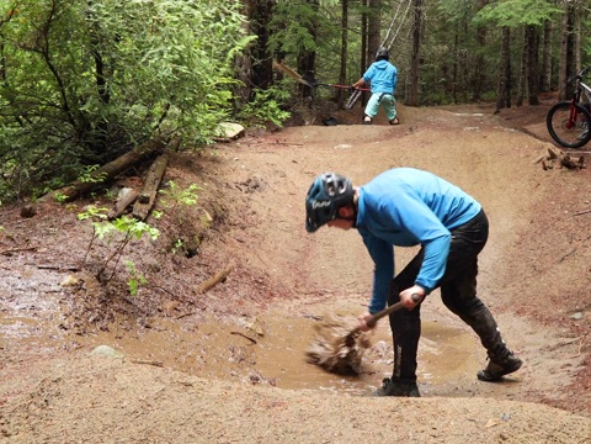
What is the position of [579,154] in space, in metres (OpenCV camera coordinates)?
(5.08, -1.20, 11.22)

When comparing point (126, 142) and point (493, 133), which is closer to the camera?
point (126, 142)

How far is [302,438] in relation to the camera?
307 cm

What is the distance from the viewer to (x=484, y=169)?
10.8 m

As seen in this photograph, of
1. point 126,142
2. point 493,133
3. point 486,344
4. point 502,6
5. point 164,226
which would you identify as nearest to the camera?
point 486,344

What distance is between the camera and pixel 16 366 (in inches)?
165

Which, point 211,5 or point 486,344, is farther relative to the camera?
point 211,5

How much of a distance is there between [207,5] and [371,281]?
441 centimetres

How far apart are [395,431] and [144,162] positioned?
6.61 m

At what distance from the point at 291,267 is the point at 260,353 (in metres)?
2.97

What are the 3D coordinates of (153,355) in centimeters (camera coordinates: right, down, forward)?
(-113, 106, 513)

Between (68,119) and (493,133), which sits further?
(493,133)

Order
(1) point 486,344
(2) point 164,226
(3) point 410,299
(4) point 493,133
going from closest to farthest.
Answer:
(3) point 410,299 → (1) point 486,344 → (2) point 164,226 → (4) point 493,133

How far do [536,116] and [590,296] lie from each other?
1636cm

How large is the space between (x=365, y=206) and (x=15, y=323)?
2811mm

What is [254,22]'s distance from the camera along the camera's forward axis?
56.5ft

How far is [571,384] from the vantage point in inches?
187

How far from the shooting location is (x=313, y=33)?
19.6m

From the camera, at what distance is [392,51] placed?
32.4 metres

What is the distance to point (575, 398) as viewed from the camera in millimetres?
4266

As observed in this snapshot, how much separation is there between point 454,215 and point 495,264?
435cm

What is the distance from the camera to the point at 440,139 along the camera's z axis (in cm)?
1195

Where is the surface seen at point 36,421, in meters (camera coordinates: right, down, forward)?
(-1.31, 1.00, 3.28)
